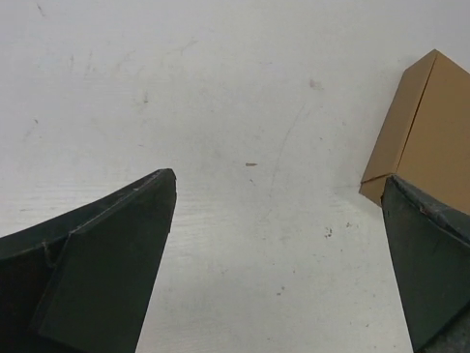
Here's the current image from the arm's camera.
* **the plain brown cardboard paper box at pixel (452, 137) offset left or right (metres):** right 0.19
